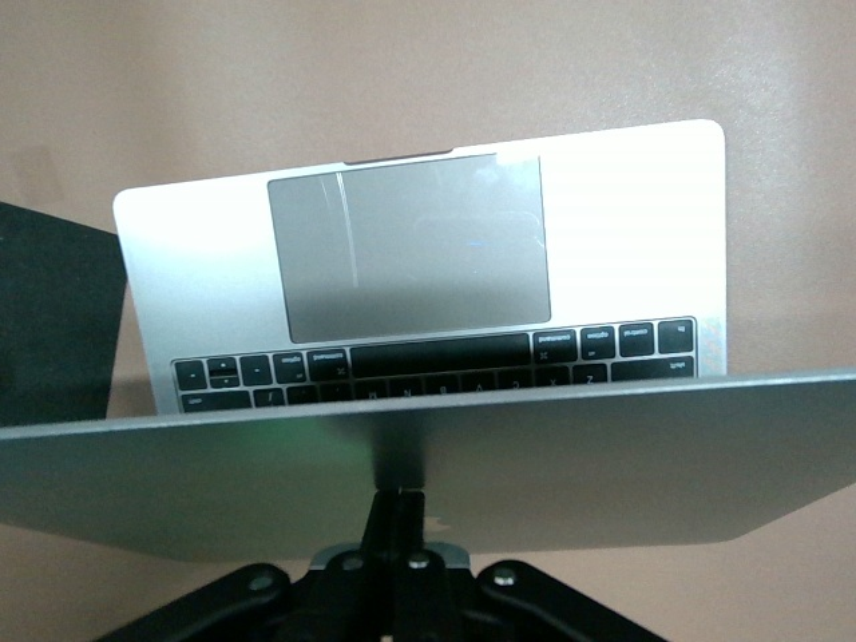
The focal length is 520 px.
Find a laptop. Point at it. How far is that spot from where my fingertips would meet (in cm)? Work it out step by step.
Where the fingertips would meet: pixel (399, 522), depth ≈ 16.4 cm
Laptop: pixel (559, 260), depth ≈ 25.4 cm
Ahead = object depth - fingertip depth = 25.4 - 16.4 = 9.0 cm
Right of the fingertips ≈ 7.3 cm
Down from the fingertips ≈ -9.5 cm
Distance = sqrt(ahead^2 + right^2 + down^2) = sqrt(9.0^2 + 7.3^2 + (-9.5)^2) = 15.0 cm
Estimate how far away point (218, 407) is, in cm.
28.4
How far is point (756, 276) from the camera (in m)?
0.25
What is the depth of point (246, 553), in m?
0.27
